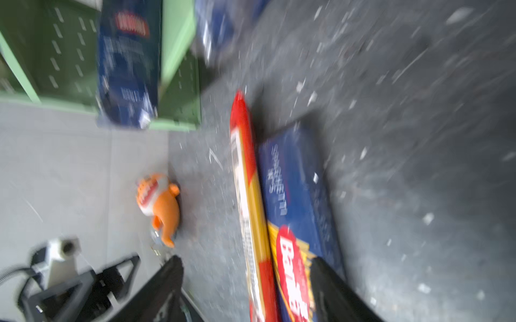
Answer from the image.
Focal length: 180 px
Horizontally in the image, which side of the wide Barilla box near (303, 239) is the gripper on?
Left.
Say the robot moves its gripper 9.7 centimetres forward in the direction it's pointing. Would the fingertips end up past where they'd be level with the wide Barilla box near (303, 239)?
Yes.
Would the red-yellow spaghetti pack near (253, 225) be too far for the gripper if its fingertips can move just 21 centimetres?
No.
